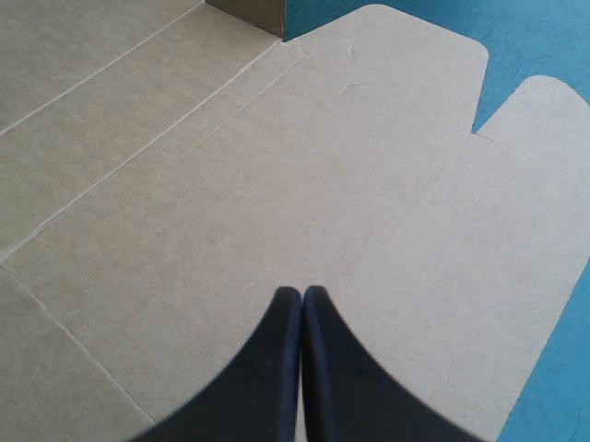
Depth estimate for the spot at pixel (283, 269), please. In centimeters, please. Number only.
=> 27.5
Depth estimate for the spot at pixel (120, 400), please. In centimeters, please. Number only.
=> 23.3
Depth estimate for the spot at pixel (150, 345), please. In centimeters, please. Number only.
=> 24.8
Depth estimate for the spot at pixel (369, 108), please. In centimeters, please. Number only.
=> 35.1
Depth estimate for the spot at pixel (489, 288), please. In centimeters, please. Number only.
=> 26.9
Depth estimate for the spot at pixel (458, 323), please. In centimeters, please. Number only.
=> 25.7
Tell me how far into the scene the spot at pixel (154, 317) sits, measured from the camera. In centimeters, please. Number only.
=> 25.7
